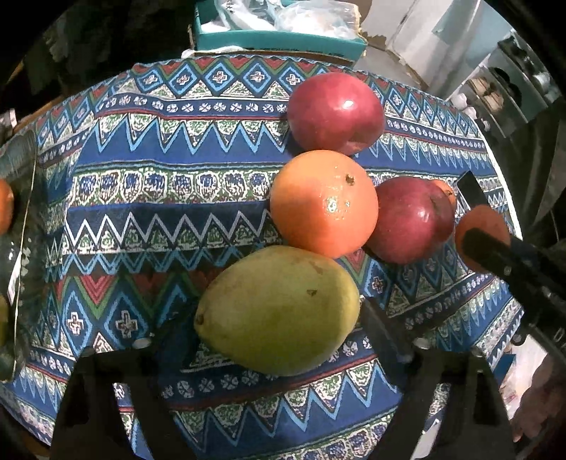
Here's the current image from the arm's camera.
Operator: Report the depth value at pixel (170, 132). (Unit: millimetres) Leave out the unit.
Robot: 136
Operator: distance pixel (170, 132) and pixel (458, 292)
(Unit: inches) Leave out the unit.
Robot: 12.2
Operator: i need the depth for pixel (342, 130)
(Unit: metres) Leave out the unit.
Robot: 0.123
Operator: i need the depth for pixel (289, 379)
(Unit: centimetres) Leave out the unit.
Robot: 11.7
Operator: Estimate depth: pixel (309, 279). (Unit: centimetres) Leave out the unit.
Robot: 8.1
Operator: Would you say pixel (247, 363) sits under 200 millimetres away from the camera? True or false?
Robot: true
